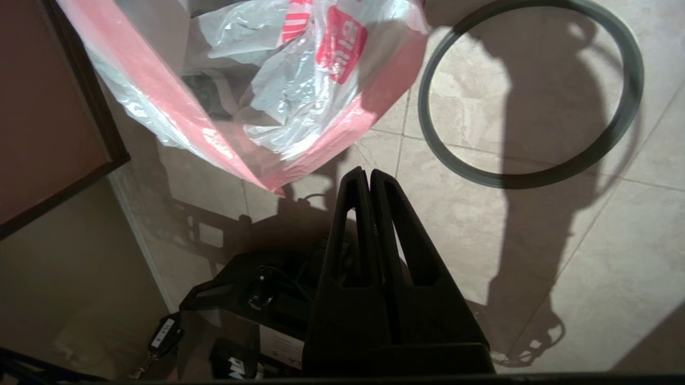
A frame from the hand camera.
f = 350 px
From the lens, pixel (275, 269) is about 52.8 cm away.
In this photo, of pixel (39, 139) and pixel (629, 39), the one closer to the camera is pixel (629, 39).
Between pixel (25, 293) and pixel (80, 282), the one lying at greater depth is pixel (80, 282).
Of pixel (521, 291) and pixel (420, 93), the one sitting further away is pixel (521, 291).
